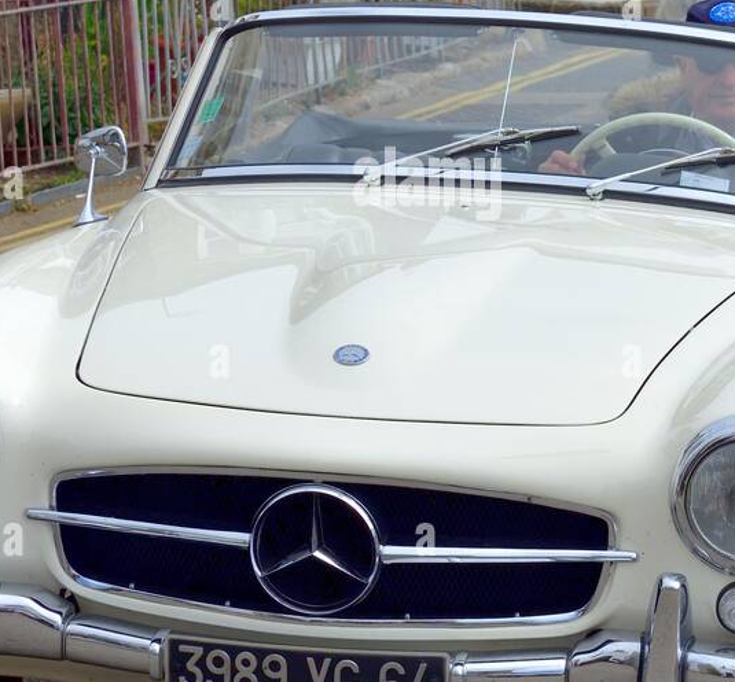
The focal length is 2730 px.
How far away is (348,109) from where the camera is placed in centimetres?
623

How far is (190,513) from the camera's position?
4798 millimetres

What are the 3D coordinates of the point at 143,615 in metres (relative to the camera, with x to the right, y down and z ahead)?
(-0.39, 0.48, 4.78)

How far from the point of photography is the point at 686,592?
4584 mm

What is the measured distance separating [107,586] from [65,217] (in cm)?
787

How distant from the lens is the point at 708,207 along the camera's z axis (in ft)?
19.1

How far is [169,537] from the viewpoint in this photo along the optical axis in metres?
4.77

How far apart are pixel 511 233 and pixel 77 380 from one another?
1056 mm

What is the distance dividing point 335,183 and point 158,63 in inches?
328

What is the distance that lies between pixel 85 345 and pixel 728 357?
118cm

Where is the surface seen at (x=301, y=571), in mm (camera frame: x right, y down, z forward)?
(-113, 396, 4707)

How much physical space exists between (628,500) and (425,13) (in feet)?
6.38

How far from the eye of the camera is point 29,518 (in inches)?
191

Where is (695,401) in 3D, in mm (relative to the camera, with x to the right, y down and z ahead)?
(569, 105, 4733)

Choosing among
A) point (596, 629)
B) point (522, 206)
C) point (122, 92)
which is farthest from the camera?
point (122, 92)

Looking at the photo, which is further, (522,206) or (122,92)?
(122,92)

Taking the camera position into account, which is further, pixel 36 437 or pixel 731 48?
pixel 731 48

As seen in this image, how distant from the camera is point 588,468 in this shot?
4620 millimetres

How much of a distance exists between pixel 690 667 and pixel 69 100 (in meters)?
9.22

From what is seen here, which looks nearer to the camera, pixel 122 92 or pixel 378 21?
pixel 378 21

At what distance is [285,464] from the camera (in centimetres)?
466

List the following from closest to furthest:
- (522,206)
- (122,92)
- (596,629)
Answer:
(596,629), (522,206), (122,92)

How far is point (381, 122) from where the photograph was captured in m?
6.16
